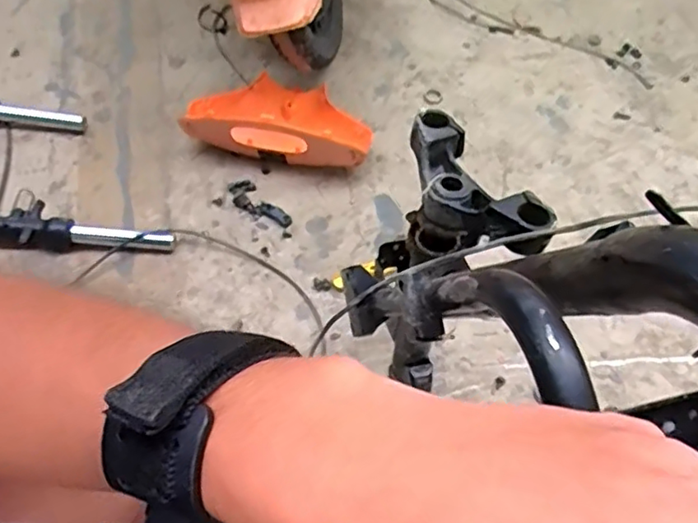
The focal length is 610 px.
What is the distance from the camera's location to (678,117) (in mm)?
1067

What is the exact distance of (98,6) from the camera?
3.375 feet

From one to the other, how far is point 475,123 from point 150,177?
536 mm

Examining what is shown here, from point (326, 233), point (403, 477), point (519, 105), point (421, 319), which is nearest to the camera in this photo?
point (403, 477)

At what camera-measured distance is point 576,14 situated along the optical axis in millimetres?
1203

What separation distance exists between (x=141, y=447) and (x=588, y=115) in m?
1.053

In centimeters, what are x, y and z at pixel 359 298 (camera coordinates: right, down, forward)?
(0.7, 2.6, 43.4)

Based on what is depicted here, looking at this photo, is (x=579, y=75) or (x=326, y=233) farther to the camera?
(x=579, y=75)

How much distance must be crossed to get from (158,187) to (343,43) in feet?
1.382

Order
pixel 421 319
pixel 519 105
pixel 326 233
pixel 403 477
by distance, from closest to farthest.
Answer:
pixel 403 477, pixel 421 319, pixel 326 233, pixel 519 105

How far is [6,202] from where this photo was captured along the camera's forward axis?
887 millimetres

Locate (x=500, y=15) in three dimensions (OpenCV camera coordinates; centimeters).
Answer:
(29.1, -47.5, 118.5)

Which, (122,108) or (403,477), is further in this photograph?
(122,108)

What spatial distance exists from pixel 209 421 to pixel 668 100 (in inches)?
45.43

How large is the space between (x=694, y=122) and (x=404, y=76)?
507 millimetres

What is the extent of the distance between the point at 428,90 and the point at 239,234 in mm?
437

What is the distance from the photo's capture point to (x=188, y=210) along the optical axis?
909 millimetres

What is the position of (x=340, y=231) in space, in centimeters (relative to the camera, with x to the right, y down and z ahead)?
(-1.3, -4.4, 90.8)

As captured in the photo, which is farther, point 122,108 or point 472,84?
point 472,84

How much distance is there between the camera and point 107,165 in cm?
91.0

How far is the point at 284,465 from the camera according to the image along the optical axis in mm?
154

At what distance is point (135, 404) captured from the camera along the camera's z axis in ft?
0.537

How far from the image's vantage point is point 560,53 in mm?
1142
